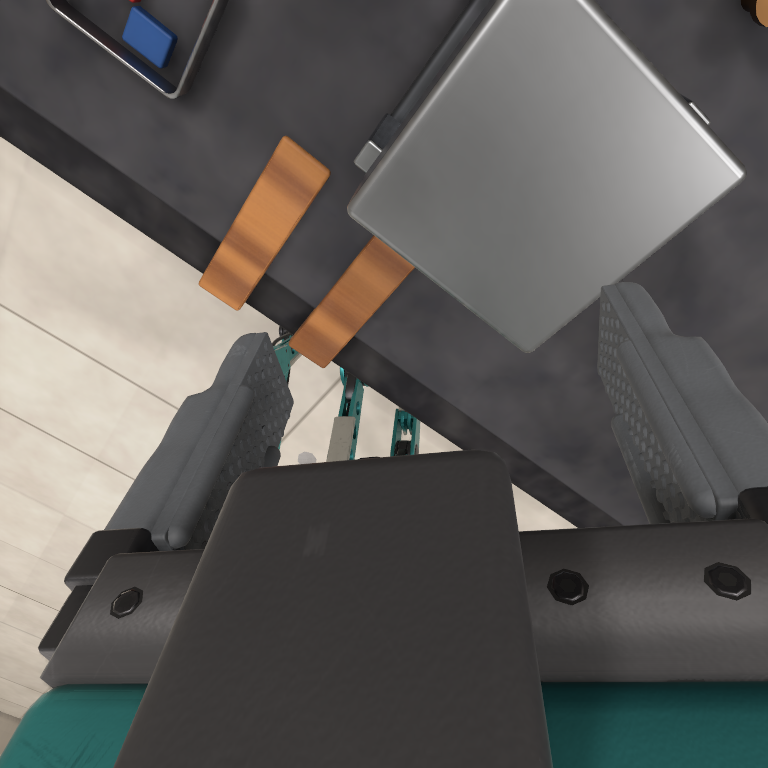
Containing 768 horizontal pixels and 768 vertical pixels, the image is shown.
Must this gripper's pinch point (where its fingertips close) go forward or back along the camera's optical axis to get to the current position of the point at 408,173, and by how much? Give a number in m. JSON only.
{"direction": "forward", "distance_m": 0.049}

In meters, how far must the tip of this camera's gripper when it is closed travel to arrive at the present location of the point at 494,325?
0.10

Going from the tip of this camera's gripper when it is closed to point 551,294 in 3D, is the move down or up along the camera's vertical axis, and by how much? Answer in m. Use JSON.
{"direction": "up", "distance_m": 0.029}

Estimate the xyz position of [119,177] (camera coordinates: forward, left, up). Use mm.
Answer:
(404, 204, 159)

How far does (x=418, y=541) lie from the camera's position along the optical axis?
0.156ft

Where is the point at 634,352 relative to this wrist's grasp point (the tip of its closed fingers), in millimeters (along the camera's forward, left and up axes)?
(-43, -41, -3)

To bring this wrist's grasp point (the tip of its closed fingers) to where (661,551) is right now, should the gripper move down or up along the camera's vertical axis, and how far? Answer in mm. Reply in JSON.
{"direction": "down", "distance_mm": 31}

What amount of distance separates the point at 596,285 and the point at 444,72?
0.10 meters

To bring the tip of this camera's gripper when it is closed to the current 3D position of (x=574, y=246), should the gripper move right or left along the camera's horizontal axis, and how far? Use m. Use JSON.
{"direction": "right", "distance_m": 0.064}

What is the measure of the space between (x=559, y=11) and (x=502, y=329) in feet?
0.40

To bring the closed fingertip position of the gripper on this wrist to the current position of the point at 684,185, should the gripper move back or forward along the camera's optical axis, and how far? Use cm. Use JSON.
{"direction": "forward", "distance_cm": 3.8}

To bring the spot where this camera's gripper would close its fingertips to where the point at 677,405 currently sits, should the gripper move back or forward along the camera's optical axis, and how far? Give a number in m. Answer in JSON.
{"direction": "back", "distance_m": 0.058}

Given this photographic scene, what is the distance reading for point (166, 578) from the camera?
0.08 meters

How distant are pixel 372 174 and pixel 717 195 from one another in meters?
0.13

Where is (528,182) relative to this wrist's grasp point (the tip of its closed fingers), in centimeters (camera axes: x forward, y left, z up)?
(4.5, -4.2, 6.7)

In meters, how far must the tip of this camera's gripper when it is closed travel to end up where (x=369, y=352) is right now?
0.32

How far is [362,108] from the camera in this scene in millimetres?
342

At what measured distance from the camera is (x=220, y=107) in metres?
0.35

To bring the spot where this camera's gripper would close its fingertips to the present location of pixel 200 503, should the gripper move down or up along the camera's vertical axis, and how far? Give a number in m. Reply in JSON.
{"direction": "down", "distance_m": 0.035}

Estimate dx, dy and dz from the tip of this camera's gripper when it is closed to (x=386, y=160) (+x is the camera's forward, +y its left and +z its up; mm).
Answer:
(48, 13, 77)
